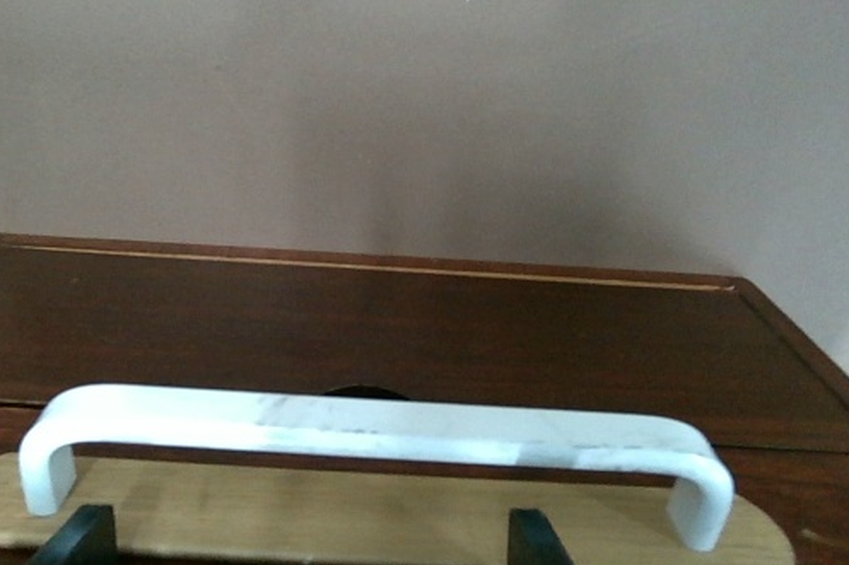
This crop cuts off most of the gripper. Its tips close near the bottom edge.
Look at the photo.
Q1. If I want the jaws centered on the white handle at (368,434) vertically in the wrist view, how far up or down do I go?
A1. Around 0.033 meters up, I think.

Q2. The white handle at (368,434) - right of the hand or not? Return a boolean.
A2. True

